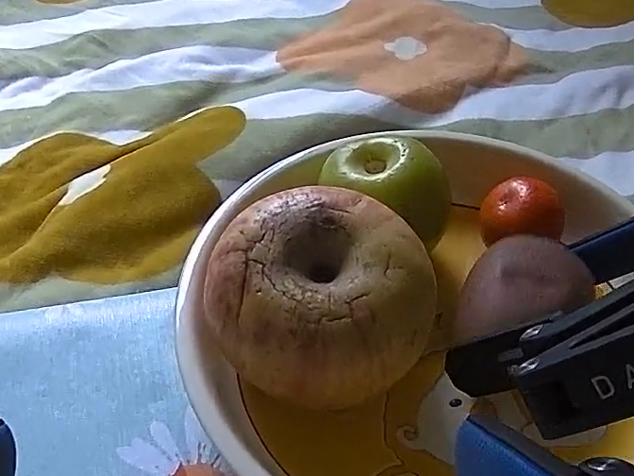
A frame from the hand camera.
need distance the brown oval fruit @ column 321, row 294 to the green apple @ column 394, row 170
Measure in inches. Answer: 3.0 in
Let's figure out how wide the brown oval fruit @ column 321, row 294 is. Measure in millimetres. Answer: 70 mm
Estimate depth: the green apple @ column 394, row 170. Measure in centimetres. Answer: 25.5 cm
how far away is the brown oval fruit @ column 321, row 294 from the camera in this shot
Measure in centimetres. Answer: 20.3 cm
